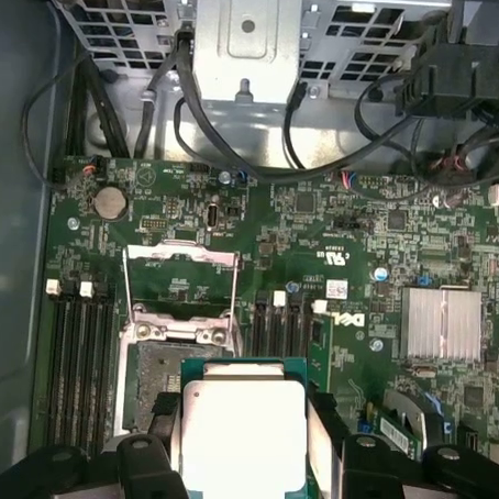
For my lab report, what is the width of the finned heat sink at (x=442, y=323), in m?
I'd say 0.046 meters.
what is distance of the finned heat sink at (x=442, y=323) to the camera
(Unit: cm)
It's about 25.9 centimeters away.
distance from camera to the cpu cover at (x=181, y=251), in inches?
It's about 9.0 inches away.
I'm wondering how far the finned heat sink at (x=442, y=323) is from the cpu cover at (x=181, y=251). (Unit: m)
roughly 0.162 meters
